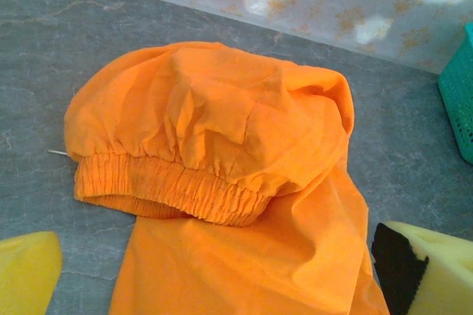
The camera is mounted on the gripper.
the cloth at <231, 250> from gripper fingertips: 18.6 centimetres
